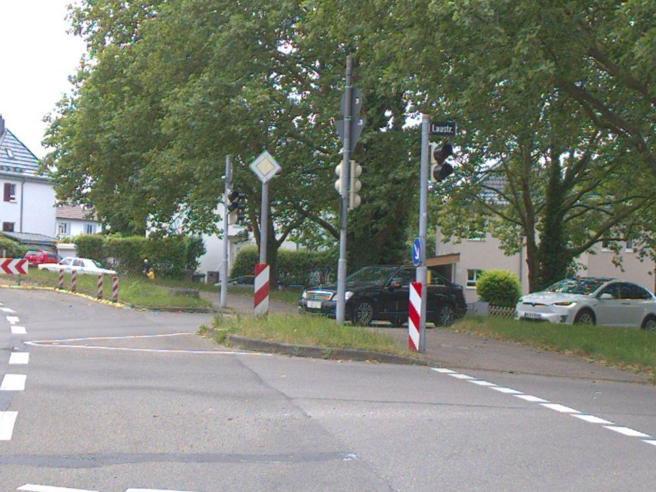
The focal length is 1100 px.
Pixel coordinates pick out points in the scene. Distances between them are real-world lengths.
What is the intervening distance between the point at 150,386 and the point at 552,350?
9.62 metres

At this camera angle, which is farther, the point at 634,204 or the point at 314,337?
the point at 634,204

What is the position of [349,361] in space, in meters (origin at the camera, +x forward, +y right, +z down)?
(15.94, 0.31, 1.58)

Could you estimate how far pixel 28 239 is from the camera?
246ft

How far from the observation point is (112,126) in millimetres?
39356

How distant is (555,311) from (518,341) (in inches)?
367

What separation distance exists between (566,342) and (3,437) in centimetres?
1310

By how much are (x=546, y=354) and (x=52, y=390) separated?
9727 mm

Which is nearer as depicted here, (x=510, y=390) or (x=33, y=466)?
(x=33, y=466)

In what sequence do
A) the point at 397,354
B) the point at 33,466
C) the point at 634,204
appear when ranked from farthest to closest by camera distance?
the point at 634,204
the point at 397,354
the point at 33,466

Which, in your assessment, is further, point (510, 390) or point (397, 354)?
point (397, 354)

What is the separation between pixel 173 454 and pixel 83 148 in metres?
34.7

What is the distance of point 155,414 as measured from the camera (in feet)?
33.0

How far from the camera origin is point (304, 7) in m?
21.3

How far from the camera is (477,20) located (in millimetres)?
19474

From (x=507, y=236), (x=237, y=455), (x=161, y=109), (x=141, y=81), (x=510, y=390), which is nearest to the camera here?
(x=237, y=455)

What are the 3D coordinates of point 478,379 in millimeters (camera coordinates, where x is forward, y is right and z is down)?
(14525, 1950, 1653)

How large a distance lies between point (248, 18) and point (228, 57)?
70.7 inches

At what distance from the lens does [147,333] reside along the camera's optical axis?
65.1ft

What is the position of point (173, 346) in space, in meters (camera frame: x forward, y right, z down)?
(17.25, -2.45, 1.51)

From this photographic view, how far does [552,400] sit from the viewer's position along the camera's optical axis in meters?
12.5

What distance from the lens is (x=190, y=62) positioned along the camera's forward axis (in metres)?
37.9

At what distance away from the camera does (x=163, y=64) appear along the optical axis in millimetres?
37525
